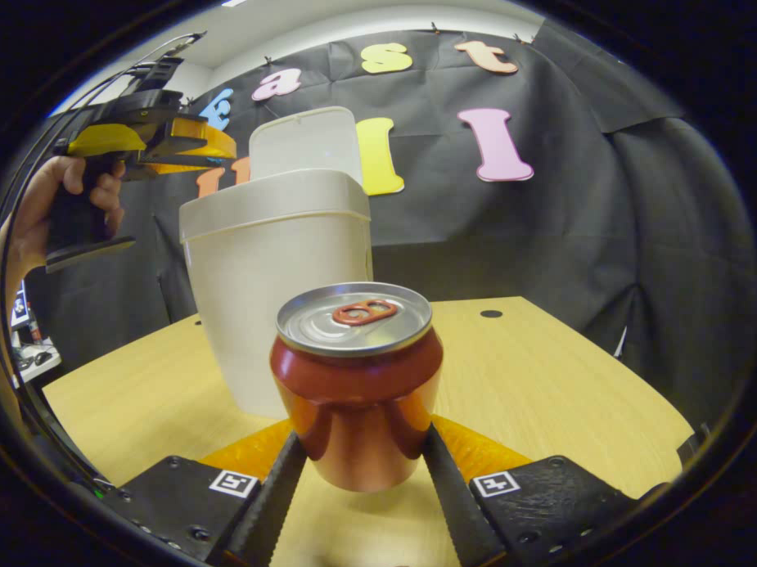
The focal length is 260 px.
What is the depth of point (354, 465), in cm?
9.6
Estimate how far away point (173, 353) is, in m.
0.502
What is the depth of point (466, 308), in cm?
62.7
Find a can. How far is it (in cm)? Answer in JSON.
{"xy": [355, 353], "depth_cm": 7.4}
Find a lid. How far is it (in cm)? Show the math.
Location: (352, 317)
Edge pixels: (277, 319), (430, 319)
Apparent size = 430 - 277 = 153 px
Actual size ~ 5.3 cm
Depth = focal length * actual size / apparent size = 260 * 5.3 / 153 = 9.0 cm
